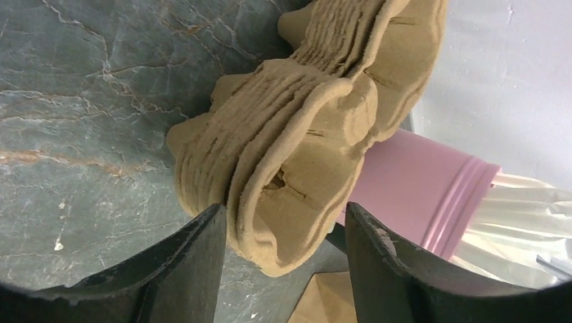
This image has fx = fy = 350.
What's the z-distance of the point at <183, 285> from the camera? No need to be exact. 0.09 m
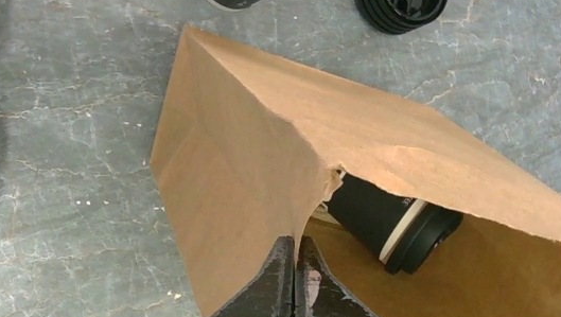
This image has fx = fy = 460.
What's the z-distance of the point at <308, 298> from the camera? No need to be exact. 0.09 m
